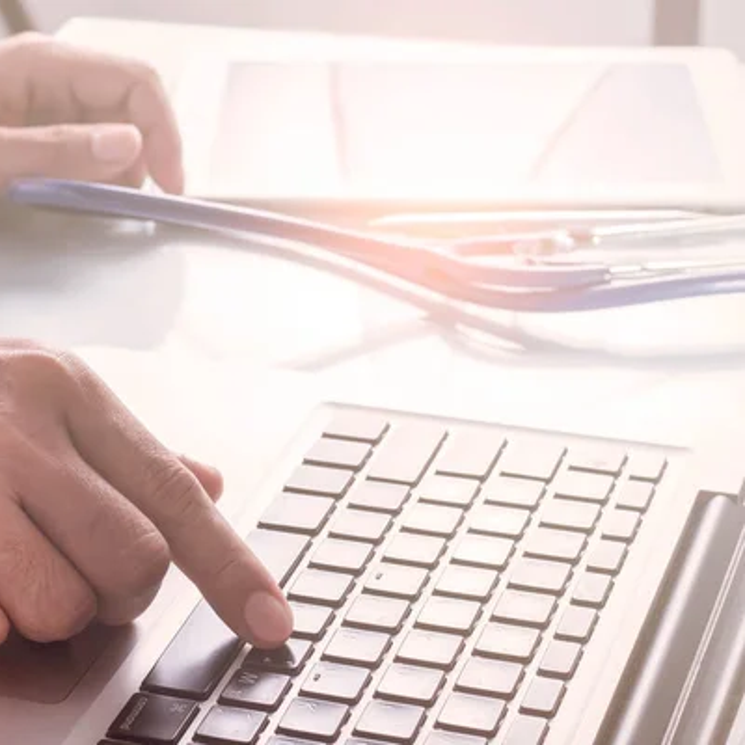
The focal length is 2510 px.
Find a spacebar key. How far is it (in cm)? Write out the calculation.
Location: (213, 634)
Endpoints: (164, 693), (291, 535)
Size in pixels = sqrt((291 - 164)^2 + (693 - 535)^2) = 203 px
True size: about 6.1 cm
Distance = focal length * true size / size in pixels = 2510 * 6.1 / 203 = 75.4 cm
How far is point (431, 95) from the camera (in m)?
1.22
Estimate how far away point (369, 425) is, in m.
0.87
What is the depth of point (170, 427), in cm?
90.2
